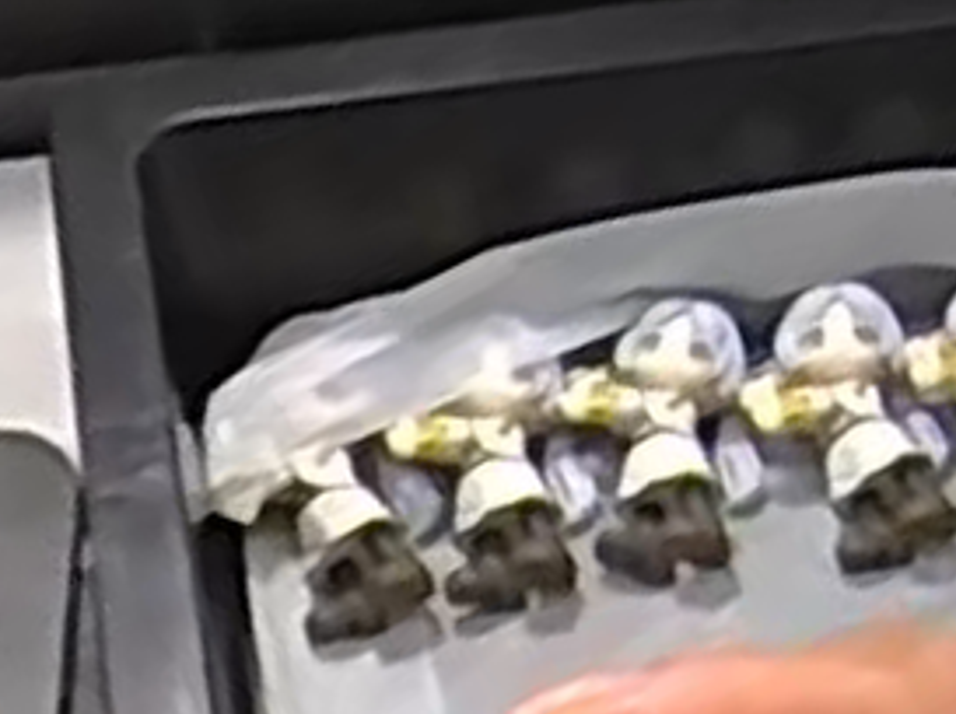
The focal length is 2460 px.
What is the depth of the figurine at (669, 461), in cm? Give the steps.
Endpoints: (659, 300), (659, 587)
Actual span ≈ 5.9 cm
Apparent span = 587 - 300 = 287 px
Depth = focal length × actual span / apparent span = 2460 × 5.9 / 287 = 50.6 cm
